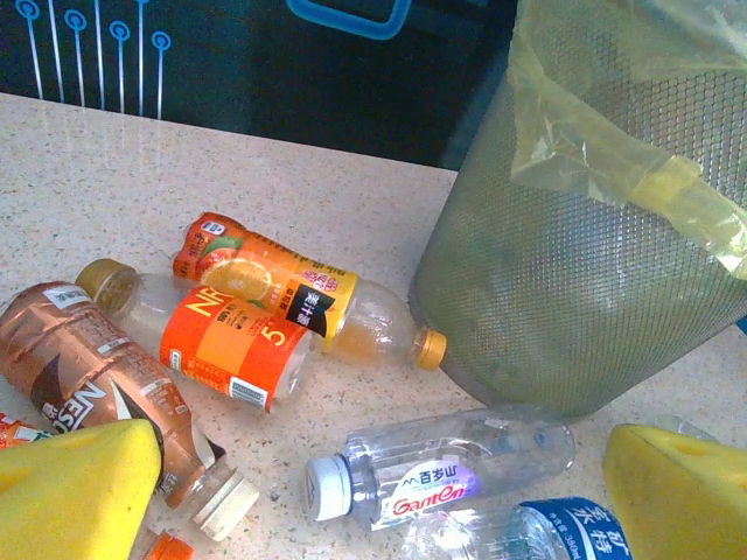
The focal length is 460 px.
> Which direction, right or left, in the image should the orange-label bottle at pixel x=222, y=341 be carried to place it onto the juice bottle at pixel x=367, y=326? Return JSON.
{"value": "right"}
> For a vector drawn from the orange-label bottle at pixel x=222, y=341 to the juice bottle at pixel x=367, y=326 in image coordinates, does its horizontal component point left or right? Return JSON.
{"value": "right"}
